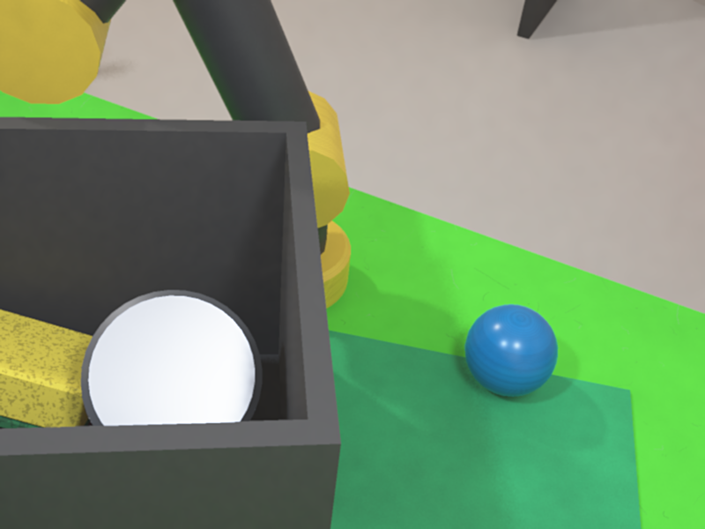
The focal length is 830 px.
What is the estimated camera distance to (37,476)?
0.908ft

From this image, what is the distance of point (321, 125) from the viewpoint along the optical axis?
0.505 m

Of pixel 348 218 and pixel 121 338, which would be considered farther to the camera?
pixel 348 218

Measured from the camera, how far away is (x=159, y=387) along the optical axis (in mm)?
391

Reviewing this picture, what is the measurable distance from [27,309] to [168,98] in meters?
1.628

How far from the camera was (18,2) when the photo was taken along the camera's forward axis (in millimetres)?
396

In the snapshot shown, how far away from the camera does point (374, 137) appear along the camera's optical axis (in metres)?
1.979

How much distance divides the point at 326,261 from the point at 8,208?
205 millimetres

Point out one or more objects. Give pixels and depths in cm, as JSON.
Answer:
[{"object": "can", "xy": [171, 363], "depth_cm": 39.5}, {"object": "ball", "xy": [511, 350], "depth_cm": 48.7}]

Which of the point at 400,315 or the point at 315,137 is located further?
the point at 400,315

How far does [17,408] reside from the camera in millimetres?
415

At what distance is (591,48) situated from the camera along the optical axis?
7.936 feet

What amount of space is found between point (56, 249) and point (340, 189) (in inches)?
6.51

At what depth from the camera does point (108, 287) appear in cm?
47.8

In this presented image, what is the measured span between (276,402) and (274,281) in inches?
2.94

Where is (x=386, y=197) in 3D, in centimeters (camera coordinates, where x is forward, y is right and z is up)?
(180.5, 7.4, 14.5)

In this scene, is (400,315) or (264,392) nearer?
(264,392)

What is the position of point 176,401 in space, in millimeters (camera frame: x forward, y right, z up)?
(391, -83, -64)
